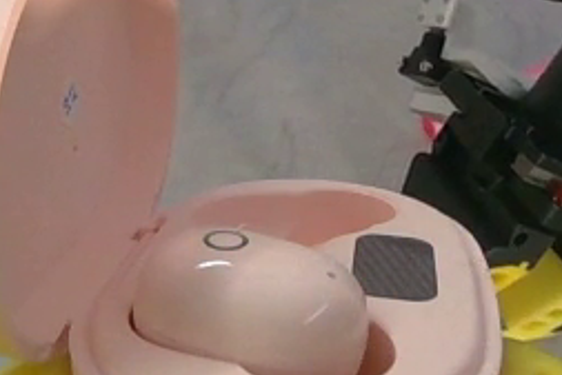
> Let me know the length of the seated earbud. Tell me briefly.
It's 0.8 inches long.
> Estimate, in the real 3D scene, the distance from the pink charging case at pixel (36, 94) to the seated earbud at pixel (254, 300). Tell me briefly.
That's roughly 1.1 inches.
